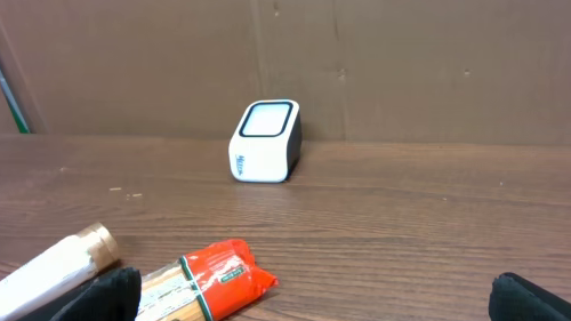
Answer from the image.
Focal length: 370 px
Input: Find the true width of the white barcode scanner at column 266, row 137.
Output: Roughly 10.6 cm.
